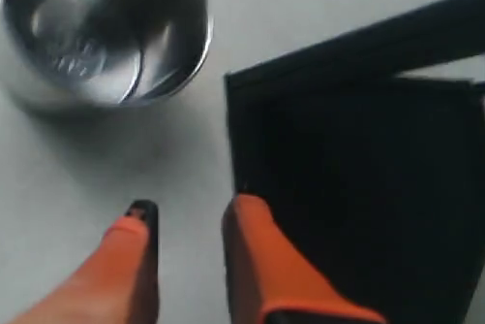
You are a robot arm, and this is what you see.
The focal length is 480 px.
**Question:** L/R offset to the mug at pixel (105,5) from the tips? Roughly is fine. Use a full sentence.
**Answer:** The lateral move that lines the hand up with the mug at pixel (105,5) is 44 millimetres left.

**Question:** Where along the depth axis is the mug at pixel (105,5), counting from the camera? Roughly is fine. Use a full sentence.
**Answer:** The mug at pixel (105,5) is at a depth of 236 millimetres.

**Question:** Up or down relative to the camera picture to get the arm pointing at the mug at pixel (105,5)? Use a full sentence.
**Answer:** Judging by the wrist camera, the tool tip reaches alignment with the mug at pixel (105,5) by moving up.

